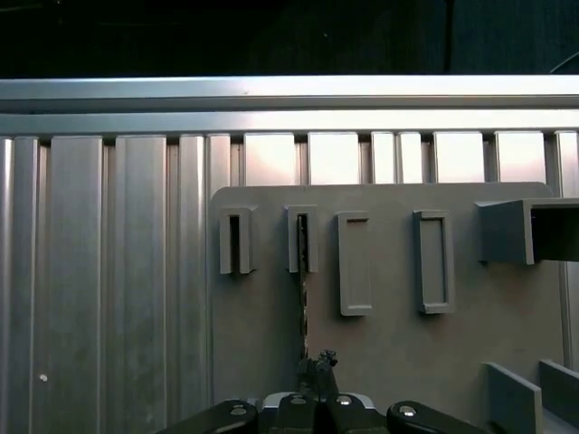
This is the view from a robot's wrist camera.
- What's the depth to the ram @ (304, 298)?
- It's about 20.5 centimeters away.
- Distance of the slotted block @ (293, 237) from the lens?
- The depth is 19.0 centimeters.
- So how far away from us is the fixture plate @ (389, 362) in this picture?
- 21.0 centimeters, roughly.
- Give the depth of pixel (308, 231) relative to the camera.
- Maybe 18.9 centimeters.
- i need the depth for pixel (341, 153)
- Estimated at 22.1 centimeters.
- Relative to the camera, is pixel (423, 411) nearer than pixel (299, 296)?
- yep
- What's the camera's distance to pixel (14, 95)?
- The camera is 21.4 centimeters from pixel (14, 95).
